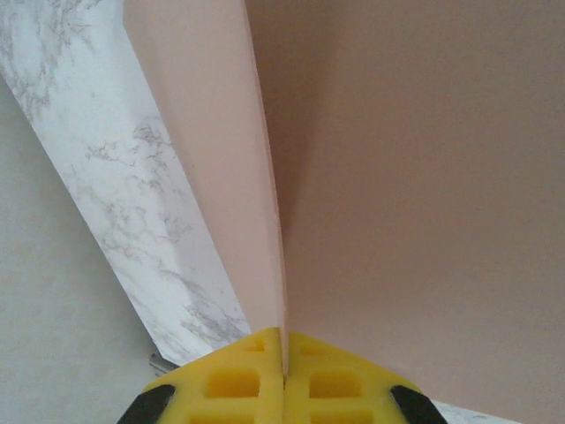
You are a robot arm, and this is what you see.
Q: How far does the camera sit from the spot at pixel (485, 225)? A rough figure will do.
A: 16 centimeters
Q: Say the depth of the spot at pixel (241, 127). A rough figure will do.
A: 23 centimeters
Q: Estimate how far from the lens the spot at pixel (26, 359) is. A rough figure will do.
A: 58 centimeters
